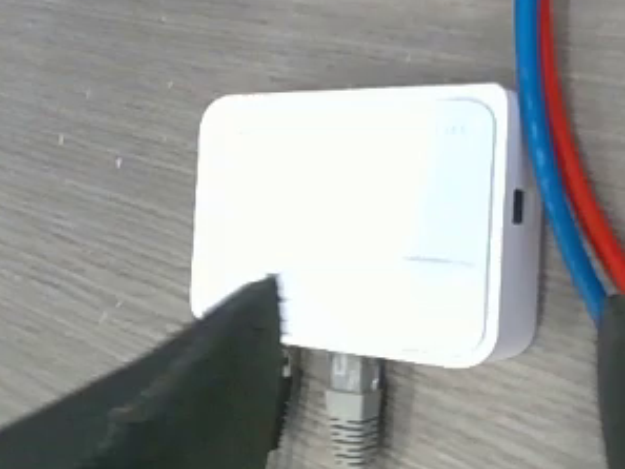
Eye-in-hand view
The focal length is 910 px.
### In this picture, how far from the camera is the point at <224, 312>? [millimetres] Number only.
130

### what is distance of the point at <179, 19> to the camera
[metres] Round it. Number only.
0.32

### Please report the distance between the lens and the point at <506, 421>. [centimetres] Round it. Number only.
23

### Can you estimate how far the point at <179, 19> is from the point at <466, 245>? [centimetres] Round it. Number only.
15

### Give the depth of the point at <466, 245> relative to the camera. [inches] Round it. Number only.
9

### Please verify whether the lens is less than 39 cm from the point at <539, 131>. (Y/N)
Y

